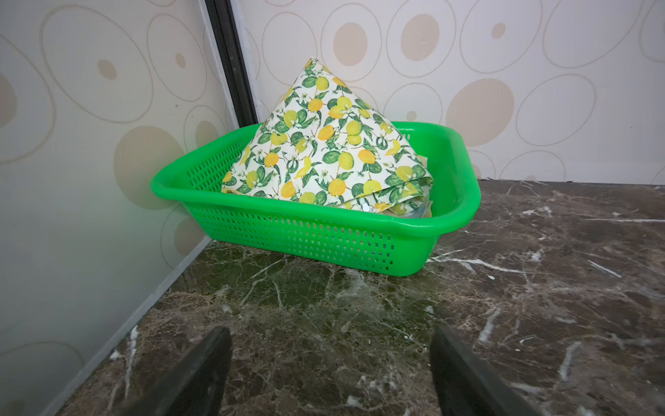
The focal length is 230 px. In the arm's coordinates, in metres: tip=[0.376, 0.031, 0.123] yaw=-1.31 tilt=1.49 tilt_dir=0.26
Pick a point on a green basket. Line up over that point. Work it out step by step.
Green basket: at (324, 237)
Spot straight below the gripper: below the picture
Error right in the picture ≈ -0.006 m
Error up in the picture ≈ 0.136 m
Picture right, in the arm's axes = (cos(yaw), sin(yaw)) = (cos(-1.31), sin(-1.31)) = (0.258, -0.966)
Picture up, in the arm's axes = (-sin(yaw), cos(yaw)) = (0.966, 0.258)
Move = error right × picture right + error up × picture up = -0.006 × (0.258, -0.966) + 0.136 × (0.966, 0.258) = (0.130, 0.041) m
New position = tip + move = (0.376, 0.031) + (0.130, 0.041) = (0.506, 0.072) m
Length of the move = √(0.130² + 0.041²) = 0.136 m
Lined up before moving (within 0.02 m)? 0.136 ≥ 0.02, so no
